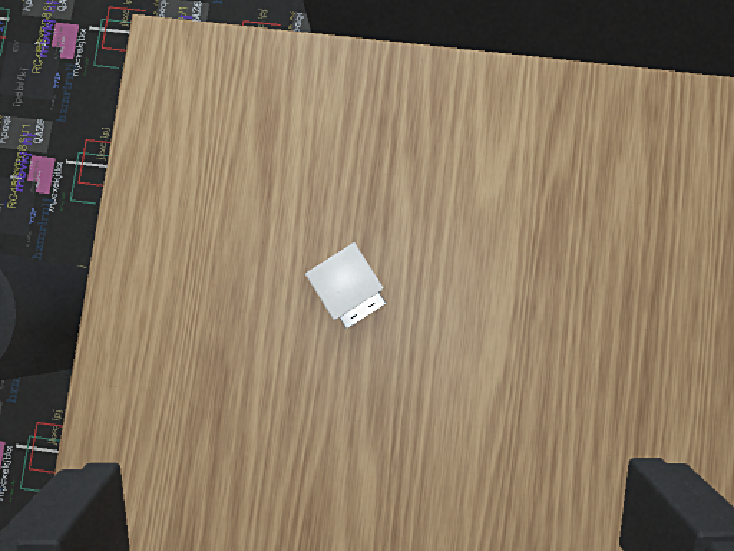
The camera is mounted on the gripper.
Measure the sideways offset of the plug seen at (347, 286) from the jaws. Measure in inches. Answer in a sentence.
The lateral offset of the plug seen at (347, 286) from the gripper fingertips is 0.4 inches left.
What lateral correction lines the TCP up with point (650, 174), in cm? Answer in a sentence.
The arm's lateral step to align the jaws with point (650, 174) is 18.6 centimeters right.
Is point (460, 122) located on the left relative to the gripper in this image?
no
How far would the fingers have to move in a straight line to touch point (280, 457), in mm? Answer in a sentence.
Distance from the claw tips to point (280, 457) is estimated at 239 millimeters.
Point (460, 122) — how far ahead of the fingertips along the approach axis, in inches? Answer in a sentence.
Looking down the gripper's axis, the fingertips are behind point (460, 122) by 10.3 inches.
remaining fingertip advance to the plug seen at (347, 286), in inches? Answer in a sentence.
Looking down the gripper's axis, the fingertips are behind the plug seen at (347, 286) by 8.8 inches.
